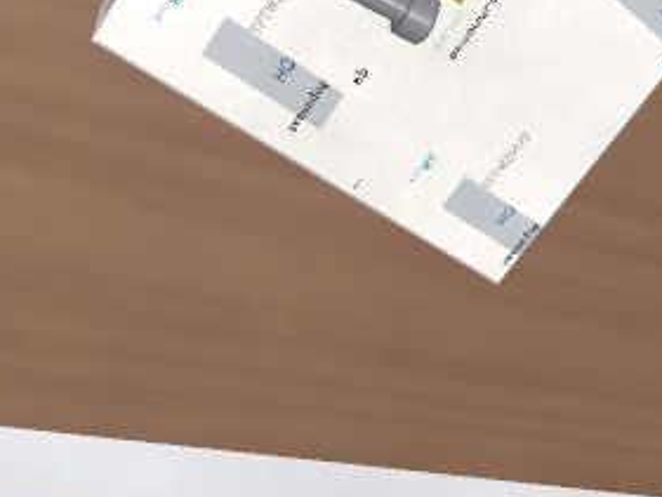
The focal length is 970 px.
How far away from the viewer does the spot at pixel x=149, y=128 sit?
It's about 8.3 inches away.
which one is more distant the spot at pixel x=220, y=321 or the spot at pixel x=462, y=128
The farther one is the spot at pixel x=220, y=321.
Estimate the distance from the camera to the spot at pixel x=93, y=210.
Somewhere near 8.6 inches.
Can you measure the spot at pixel x=97, y=309 to the spot at pixel x=149, y=128?
Looks like 1.7 inches.
The spot at pixel x=220, y=321 from the spot at pixel x=93, y=210, distance?
That's roughly 1.4 inches.
Quick one: depth of the spot at pixel x=97, y=309?
Roughly 9.0 inches.
